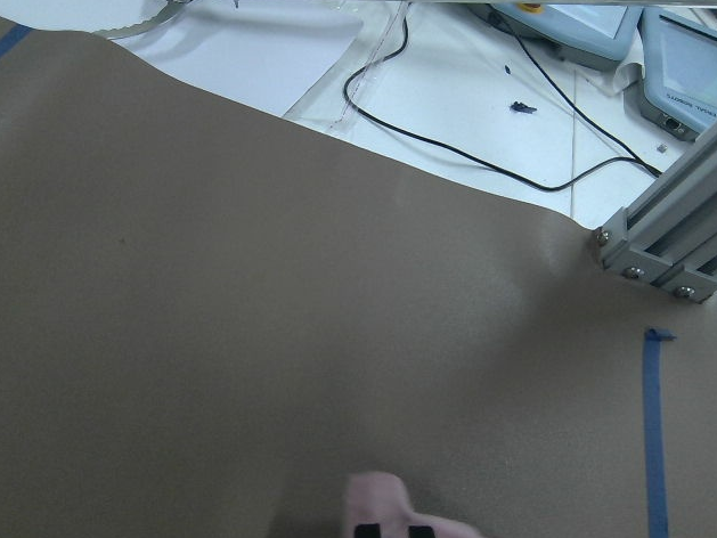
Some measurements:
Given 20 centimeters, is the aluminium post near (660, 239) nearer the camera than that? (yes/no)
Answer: No
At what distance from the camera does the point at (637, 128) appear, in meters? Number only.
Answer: 0.596
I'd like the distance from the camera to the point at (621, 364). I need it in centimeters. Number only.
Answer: 28.3
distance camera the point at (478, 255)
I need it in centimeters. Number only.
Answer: 30.1
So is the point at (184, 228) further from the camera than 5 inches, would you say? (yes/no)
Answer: Yes
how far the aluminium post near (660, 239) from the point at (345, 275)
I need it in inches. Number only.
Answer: 6.7
